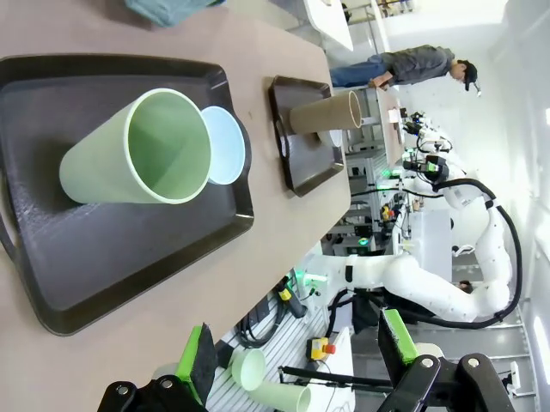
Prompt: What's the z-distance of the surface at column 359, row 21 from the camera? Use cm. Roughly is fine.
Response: Approx. 348cm

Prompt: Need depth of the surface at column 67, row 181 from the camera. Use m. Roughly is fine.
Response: Approx. 0.26m

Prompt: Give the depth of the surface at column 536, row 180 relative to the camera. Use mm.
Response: Approx. 3085mm

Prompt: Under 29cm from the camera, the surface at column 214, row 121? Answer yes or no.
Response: No

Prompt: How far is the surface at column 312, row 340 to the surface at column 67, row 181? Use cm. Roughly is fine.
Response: Approx. 104cm

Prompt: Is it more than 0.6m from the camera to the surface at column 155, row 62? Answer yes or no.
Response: No

